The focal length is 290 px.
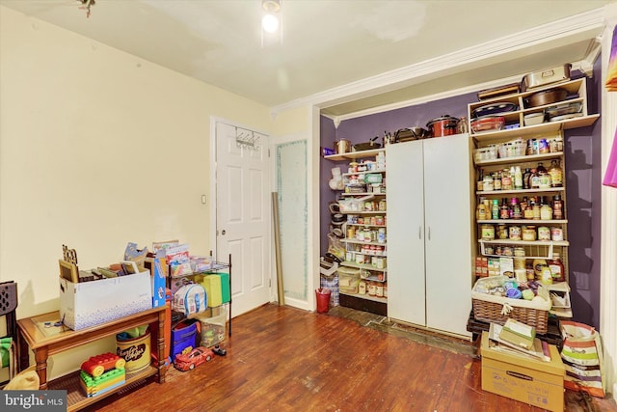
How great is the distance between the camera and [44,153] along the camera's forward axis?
2041 mm

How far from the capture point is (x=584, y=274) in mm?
2551

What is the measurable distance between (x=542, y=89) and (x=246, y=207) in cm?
315

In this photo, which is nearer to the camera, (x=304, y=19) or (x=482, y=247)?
(x=304, y=19)

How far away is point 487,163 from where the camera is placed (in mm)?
2910

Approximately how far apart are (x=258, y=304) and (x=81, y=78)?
113 inches

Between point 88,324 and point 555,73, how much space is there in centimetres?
397

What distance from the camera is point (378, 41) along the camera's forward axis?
233cm

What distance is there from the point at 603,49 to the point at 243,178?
334cm

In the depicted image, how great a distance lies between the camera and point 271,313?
3459 millimetres

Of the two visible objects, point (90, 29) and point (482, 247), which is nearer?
point (90, 29)

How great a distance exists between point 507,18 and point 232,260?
329cm

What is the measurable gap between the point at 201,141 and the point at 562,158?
137 inches

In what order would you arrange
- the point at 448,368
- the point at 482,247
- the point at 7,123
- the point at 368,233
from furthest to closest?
the point at 368,233
the point at 482,247
the point at 448,368
the point at 7,123

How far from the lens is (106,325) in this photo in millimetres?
1808

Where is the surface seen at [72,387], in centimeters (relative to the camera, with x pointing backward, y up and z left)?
(-193, -123, 159)

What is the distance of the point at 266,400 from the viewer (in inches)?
75.0

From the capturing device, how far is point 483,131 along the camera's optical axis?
9.09ft

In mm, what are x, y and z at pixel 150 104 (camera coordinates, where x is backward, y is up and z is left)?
(-2631, 932, 1450)

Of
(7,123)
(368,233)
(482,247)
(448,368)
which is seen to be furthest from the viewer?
(368,233)

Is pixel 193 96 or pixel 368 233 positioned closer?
pixel 193 96

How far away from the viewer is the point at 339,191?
4.14 m

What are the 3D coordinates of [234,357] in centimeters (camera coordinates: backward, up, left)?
(-246, -130, 63)
